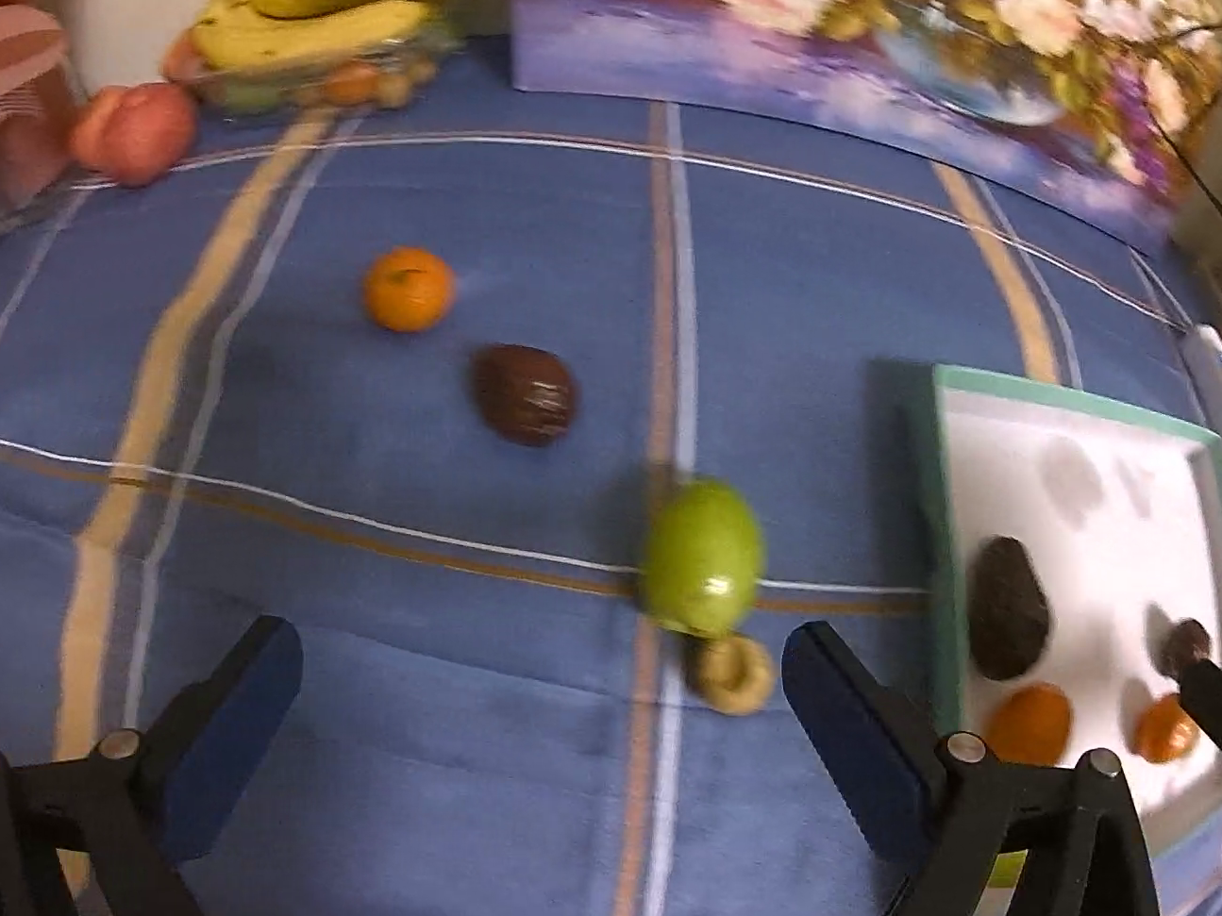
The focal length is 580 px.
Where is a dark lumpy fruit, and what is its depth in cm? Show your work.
Location: (525, 389)
Opposite edges: (475, 395), (576, 395)
Size in the image = 576 - 475 = 101 px
Actual size ~ 3.5 cm
Depth = focal length * actual size / size in the image = 580 * 3.5 / 101 = 20.1 cm
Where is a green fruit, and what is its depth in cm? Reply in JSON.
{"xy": [703, 559], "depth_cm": 16.0}
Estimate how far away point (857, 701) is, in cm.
7.6
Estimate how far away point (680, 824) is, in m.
0.152
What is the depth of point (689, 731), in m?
0.166
